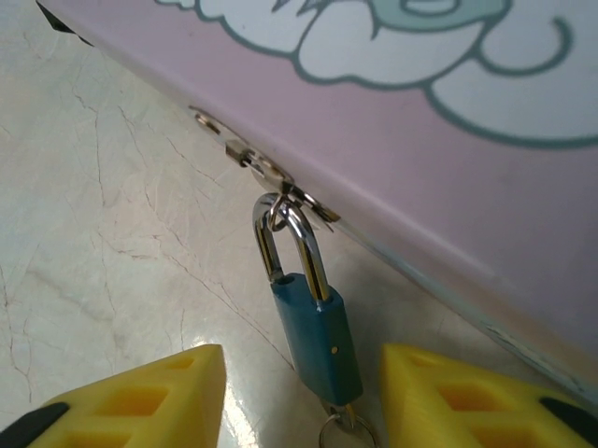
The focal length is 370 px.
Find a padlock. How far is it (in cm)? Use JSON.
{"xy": [310, 305], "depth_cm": 8.3}
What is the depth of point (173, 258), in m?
0.14
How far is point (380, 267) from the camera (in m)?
0.11
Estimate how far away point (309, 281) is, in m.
0.08
